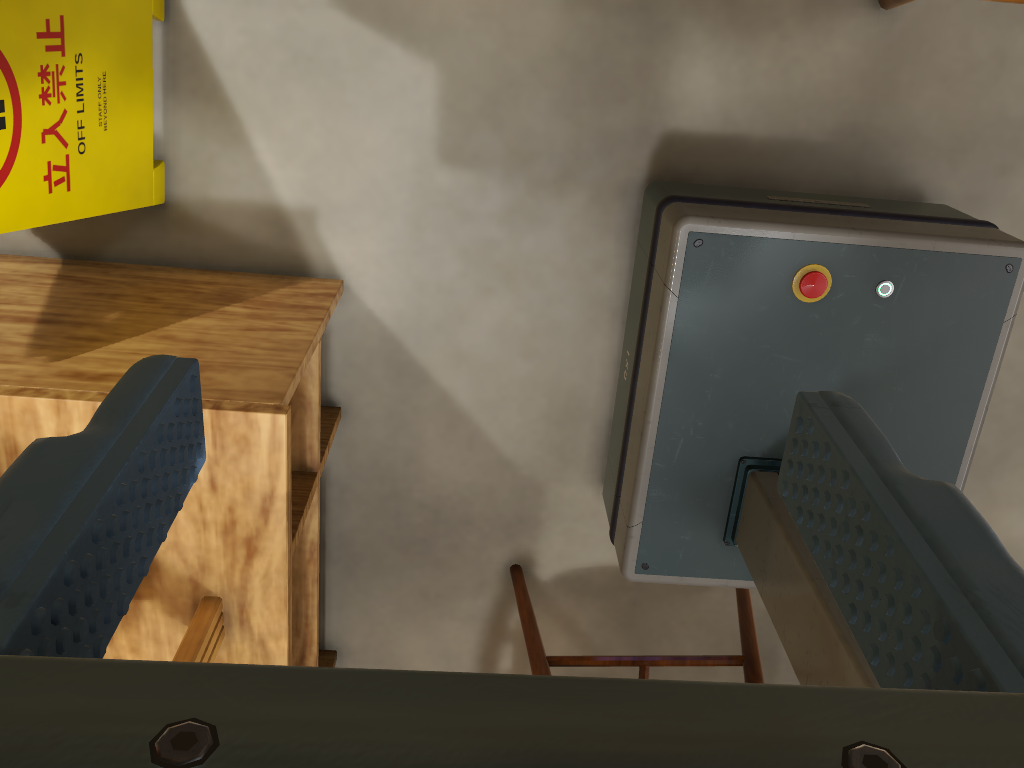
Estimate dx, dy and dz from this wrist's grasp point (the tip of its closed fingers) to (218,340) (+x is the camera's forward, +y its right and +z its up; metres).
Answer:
(0.952, -0.346, 0.059)

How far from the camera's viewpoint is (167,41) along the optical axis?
1256 mm

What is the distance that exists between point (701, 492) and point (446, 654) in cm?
64.1

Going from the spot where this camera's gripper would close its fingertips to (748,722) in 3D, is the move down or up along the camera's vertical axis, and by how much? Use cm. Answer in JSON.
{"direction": "down", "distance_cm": 1.9}

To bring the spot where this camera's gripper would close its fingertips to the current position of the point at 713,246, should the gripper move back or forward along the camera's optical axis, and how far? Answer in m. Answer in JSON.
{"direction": "forward", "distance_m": 0.951}

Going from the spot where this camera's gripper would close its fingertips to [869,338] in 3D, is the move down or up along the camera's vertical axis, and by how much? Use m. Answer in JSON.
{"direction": "up", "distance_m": 0.063}

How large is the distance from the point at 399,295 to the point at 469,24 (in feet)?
1.285

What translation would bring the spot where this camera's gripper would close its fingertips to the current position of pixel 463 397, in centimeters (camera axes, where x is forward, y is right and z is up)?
(130.0, -7.3, -1.4)

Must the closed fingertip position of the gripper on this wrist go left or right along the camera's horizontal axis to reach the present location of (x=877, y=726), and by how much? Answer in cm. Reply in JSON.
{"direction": "right", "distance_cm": 3.1}

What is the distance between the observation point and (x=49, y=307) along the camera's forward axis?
1.171 metres

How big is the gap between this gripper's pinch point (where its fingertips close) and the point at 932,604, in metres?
0.076

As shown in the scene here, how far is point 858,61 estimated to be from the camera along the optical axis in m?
1.286

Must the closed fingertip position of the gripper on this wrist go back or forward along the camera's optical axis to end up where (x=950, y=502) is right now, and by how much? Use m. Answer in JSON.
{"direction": "back", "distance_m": 0.034}

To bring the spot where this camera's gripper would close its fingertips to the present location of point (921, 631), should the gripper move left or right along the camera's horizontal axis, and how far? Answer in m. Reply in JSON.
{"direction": "right", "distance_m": 0.052}

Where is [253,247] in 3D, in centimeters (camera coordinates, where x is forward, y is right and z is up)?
(136.5, -37.5, 19.8)

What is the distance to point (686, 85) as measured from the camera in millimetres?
1293

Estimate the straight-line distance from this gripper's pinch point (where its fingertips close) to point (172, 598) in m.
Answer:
0.963

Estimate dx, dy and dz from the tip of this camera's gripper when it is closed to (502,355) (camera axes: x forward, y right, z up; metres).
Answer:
(1.274, -0.012, 0.051)

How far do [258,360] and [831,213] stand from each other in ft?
2.394

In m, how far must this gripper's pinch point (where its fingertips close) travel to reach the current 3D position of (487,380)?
1.290
